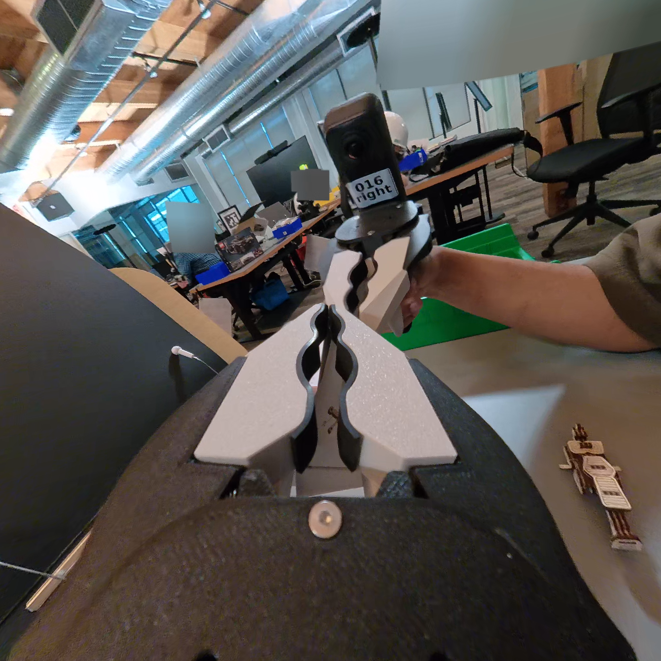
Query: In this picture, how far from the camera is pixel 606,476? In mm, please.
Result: 218 millimeters
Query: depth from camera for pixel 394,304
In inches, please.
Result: 7.0 inches
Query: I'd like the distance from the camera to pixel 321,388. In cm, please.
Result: 39.6 centimeters
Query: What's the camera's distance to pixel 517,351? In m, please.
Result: 0.405 meters
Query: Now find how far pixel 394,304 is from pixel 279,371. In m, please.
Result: 0.111 meters
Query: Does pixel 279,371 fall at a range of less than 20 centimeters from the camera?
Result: yes
